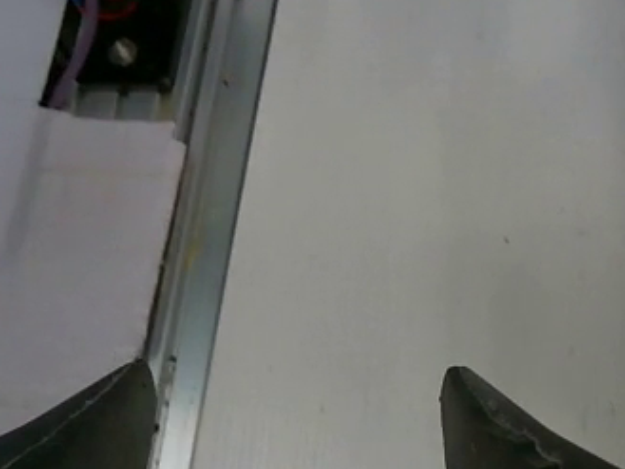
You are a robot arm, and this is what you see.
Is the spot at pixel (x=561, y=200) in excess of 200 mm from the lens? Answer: yes
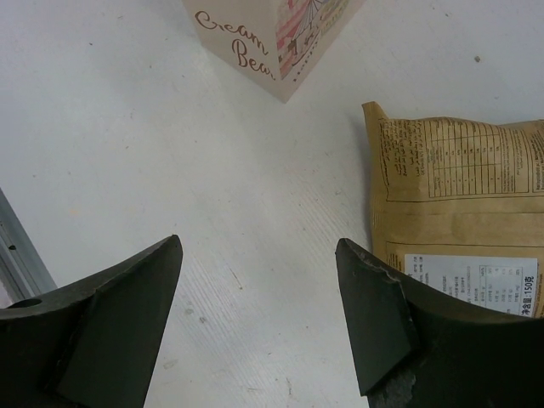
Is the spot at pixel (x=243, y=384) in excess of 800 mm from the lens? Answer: no
